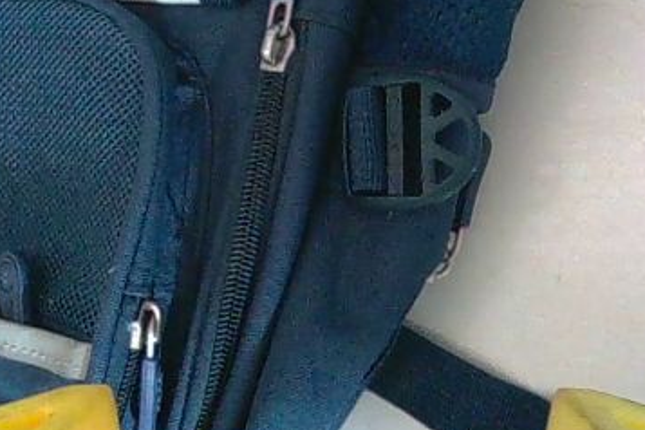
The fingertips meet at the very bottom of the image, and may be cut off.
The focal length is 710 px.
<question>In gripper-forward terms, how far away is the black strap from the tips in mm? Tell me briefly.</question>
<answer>Around 83 mm forward.</answer>
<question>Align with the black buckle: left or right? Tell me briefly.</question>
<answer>Right!</answer>
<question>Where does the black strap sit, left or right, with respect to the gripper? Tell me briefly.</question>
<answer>Easy: right.</answer>
